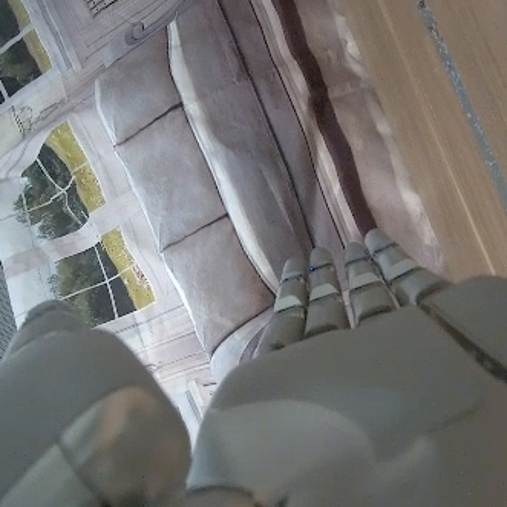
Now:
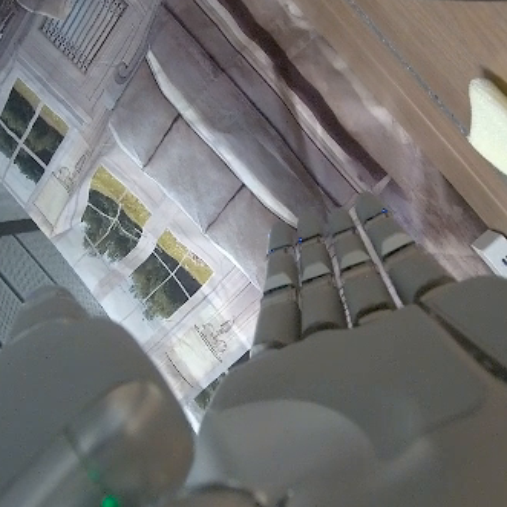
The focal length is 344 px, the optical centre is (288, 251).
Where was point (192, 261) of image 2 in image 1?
[134, 277]
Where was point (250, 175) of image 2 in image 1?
[239, 206]
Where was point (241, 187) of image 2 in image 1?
[223, 216]
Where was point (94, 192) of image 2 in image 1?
[48, 149]
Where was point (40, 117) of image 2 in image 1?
[23, 41]
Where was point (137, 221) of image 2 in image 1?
[86, 203]
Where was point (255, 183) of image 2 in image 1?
[241, 217]
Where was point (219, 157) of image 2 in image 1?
[210, 171]
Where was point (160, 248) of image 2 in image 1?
[102, 246]
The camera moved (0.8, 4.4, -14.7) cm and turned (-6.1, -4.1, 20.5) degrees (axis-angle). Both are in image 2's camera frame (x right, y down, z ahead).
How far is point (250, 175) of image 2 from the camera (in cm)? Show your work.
Same point in image 1: (239, 206)
Lens distortion: small, but non-square pixels can throw off triangulation
Depth ~ 70.9 cm
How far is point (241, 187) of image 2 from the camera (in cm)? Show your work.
Same point in image 1: (223, 216)
Lens distortion: small, but non-square pixels can throw off triangulation
Depth ~ 72.0 cm
